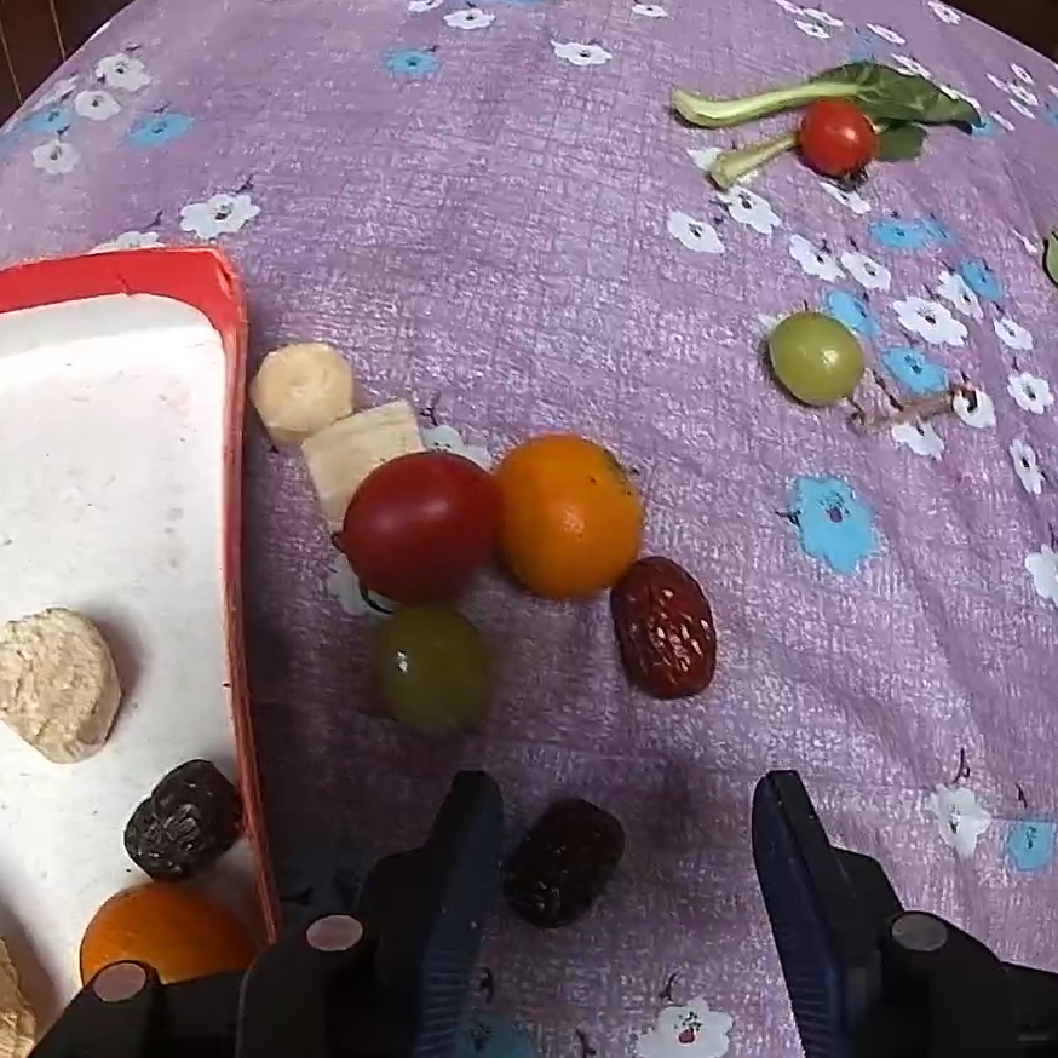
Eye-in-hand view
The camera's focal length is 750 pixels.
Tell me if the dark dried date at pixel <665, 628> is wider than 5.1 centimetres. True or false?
False
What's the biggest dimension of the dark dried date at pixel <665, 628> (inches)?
Around 1.2 inches
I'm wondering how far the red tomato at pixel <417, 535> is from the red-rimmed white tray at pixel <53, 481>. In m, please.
Around 0.105 metres
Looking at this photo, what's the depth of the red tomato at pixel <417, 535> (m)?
Around 0.133 metres
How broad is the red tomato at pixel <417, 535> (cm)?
Around 2.9 centimetres
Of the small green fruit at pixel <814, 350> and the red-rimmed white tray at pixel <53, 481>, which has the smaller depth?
The red-rimmed white tray
